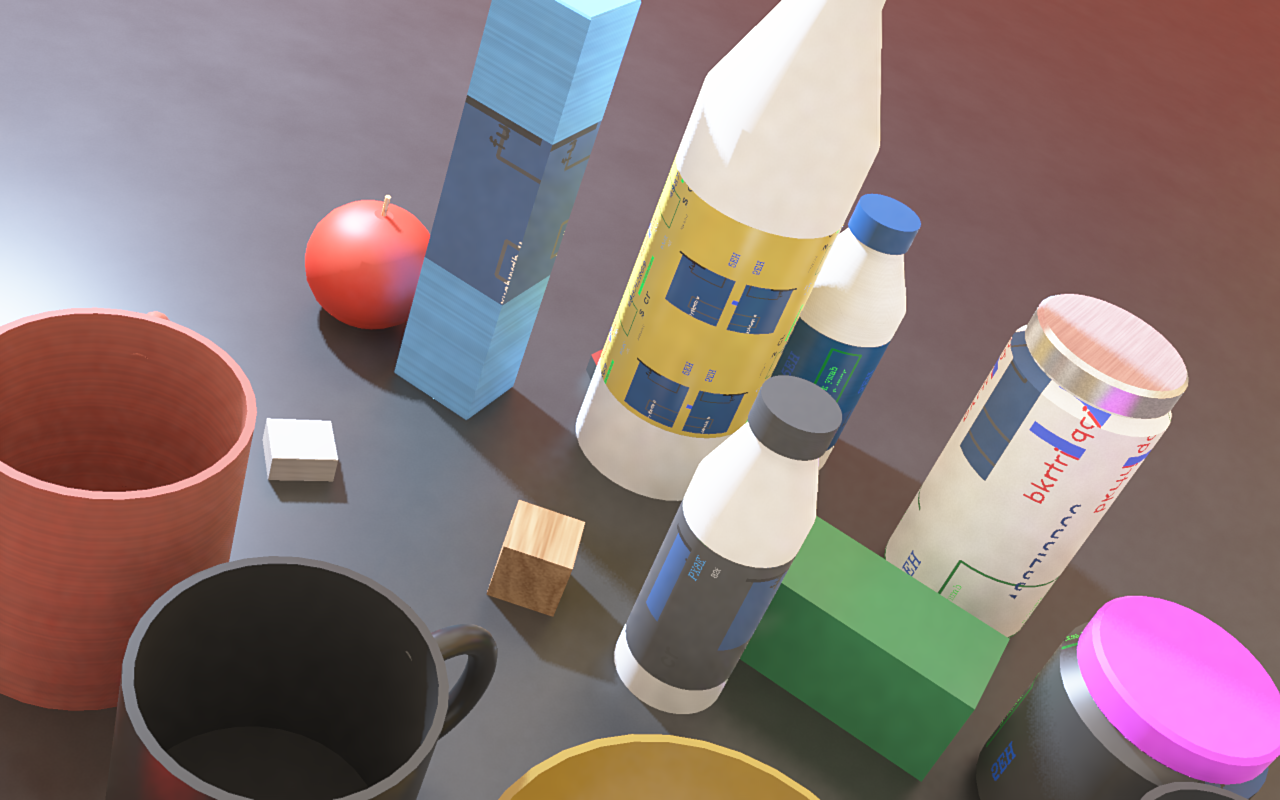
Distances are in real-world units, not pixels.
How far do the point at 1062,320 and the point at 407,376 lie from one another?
295 mm

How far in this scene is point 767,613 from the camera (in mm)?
547

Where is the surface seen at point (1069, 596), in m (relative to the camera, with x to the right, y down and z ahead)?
(0.213, 0.098, 0.668)

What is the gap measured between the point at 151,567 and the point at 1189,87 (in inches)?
49.77

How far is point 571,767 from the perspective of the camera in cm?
44.2

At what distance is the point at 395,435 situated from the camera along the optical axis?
60.4 centimetres

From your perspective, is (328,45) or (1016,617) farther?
(328,45)

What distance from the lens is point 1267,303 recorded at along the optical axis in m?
1.024

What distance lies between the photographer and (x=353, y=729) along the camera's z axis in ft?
1.486

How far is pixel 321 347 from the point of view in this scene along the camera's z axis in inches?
24.98

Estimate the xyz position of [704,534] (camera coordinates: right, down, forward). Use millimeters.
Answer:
(23, 48, 480)

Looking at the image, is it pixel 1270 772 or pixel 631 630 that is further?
pixel 1270 772

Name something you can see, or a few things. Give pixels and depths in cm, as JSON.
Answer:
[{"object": "jar", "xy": [1137, 712], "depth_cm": 47.2}, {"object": "block", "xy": [874, 649], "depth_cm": 52.7}]

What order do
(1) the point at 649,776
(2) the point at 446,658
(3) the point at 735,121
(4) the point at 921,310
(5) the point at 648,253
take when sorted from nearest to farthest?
(2) the point at 446,658 → (1) the point at 649,776 → (3) the point at 735,121 → (5) the point at 648,253 → (4) the point at 921,310

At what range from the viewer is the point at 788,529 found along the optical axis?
0.474 meters

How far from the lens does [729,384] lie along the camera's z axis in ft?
1.927

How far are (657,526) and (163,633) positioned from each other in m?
0.262

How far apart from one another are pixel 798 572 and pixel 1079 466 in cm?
12.2
